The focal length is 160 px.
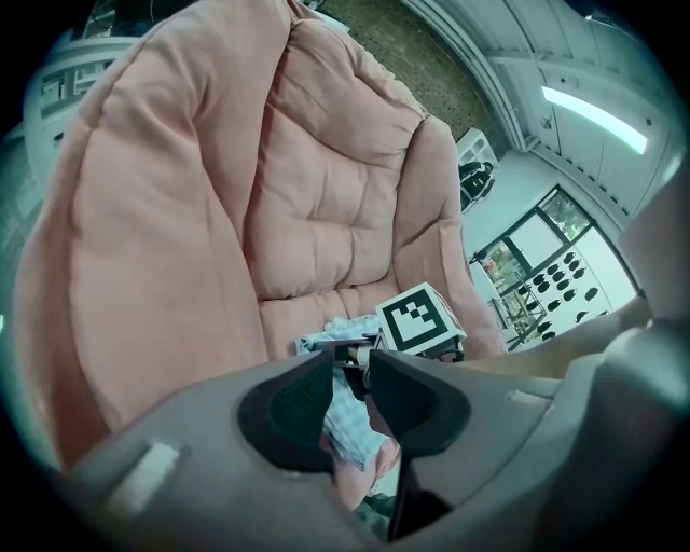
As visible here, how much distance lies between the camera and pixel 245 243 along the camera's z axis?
20.4cm

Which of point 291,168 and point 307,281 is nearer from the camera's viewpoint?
point 291,168

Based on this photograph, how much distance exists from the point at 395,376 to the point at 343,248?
28.1 cm

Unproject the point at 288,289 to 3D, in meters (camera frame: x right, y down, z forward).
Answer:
(-0.100, 0.031, 0.269)

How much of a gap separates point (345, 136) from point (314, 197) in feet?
0.39

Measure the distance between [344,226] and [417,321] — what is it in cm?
24.0

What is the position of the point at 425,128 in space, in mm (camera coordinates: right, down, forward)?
(194, -352, 297)

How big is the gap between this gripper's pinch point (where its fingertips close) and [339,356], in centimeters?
9.0

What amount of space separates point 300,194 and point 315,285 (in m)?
0.17

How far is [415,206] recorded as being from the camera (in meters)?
0.36

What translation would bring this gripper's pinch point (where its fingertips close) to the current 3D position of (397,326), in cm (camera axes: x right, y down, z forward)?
(4.2, 0.0, 4.0)

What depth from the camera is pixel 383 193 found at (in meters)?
0.34

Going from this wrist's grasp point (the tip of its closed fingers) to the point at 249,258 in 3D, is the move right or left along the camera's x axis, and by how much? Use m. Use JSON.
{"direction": "left", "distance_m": 0.146}

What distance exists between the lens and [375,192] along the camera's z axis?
1.082ft

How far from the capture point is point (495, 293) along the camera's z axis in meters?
2.07

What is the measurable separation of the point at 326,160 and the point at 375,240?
201 mm

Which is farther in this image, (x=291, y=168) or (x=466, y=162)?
(x=466, y=162)

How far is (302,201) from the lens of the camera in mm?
245

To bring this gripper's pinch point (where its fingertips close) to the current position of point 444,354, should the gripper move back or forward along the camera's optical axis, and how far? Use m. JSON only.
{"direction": "forward", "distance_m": 0.021}

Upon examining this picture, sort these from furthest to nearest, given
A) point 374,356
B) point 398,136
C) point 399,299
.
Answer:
1. point 398,136
2. point 399,299
3. point 374,356

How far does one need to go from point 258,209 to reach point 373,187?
0.24m

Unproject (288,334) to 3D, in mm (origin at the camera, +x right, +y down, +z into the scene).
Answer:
(-87, 95, 225)

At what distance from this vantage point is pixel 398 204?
378 mm

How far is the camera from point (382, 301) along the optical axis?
1.268 feet

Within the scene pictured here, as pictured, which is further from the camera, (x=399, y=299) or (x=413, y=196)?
(x=413, y=196)

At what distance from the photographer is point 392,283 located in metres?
0.42

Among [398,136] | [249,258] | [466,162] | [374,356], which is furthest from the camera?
[466,162]
